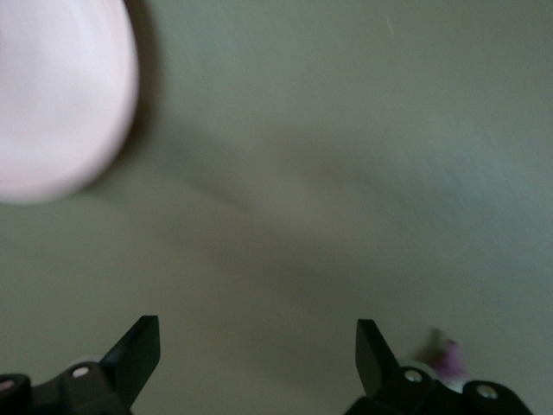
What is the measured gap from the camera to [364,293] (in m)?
0.288

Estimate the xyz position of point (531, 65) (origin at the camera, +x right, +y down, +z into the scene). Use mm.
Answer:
(172, -99, 226)

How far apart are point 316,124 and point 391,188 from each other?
2.98 inches

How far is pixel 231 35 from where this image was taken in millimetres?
226

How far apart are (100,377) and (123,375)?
17mm

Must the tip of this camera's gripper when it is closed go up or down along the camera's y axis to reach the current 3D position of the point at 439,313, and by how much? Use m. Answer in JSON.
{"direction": "down", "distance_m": 0.028}

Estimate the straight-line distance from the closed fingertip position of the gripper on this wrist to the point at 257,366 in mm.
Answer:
174

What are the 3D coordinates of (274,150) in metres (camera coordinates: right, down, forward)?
(-0.004, -0.045, 0.251)

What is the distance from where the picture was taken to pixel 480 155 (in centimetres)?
24.7

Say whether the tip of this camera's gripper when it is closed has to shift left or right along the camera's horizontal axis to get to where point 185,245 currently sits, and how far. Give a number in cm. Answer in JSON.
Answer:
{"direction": "left", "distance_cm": 6.8}

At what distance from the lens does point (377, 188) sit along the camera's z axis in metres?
0.258

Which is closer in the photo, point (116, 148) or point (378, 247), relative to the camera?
point (116, 148)

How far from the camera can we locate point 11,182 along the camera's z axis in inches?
9.58

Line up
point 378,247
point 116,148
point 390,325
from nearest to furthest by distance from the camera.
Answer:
point 116,148 < point 378,247 < point 390,325

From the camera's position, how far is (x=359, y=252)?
0.275 meters

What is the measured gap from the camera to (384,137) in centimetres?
24.5

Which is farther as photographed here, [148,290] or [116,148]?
[148,290]

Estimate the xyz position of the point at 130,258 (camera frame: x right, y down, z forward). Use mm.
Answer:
(-127, 41, 283)

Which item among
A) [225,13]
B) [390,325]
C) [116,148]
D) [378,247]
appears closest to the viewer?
[225,13]

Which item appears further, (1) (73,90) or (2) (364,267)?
(2) (364,267)

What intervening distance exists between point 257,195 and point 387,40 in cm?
14.2

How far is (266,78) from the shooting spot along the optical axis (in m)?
0.234

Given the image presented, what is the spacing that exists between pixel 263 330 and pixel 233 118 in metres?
0.186

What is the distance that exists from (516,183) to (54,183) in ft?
1.130

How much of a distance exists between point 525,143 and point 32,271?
41.2 cm

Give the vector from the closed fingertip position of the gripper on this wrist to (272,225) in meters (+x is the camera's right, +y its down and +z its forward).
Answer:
(0.005, -0.051, 0.105)

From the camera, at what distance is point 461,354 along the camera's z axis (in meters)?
0.306
